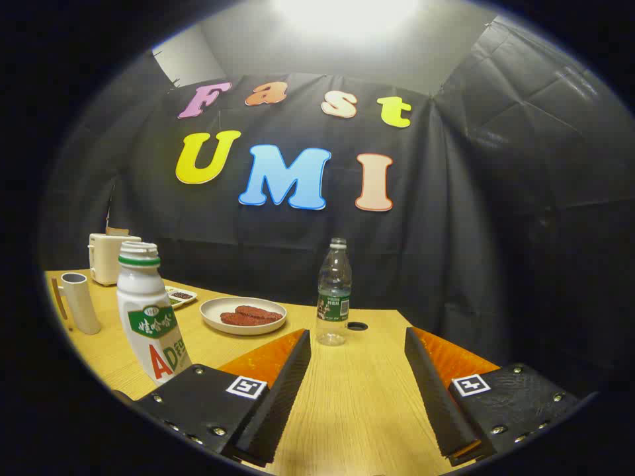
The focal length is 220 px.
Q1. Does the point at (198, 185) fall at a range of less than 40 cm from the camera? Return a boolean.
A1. False

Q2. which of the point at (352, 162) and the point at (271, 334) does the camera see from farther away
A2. The point at (352, 162)

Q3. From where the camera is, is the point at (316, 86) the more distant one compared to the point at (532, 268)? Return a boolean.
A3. True

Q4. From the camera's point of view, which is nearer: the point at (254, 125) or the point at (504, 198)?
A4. The point at (504, 198)

